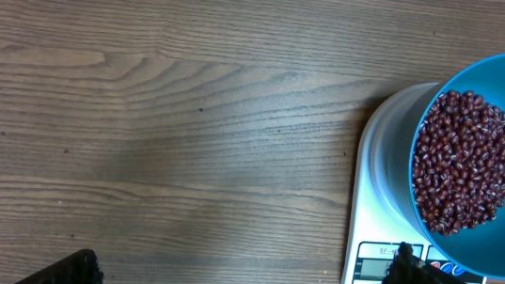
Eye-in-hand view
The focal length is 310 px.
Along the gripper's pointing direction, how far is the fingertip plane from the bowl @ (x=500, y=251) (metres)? About 0.123 m.
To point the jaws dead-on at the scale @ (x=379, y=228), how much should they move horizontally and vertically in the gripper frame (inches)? 5.0 in to the right; 4.7 in down.
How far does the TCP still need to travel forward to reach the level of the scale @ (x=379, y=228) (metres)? About 0.169 m.
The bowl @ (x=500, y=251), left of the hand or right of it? Right.
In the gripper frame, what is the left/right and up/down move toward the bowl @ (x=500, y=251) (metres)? 0.211 m to the right; 0.108 m down.
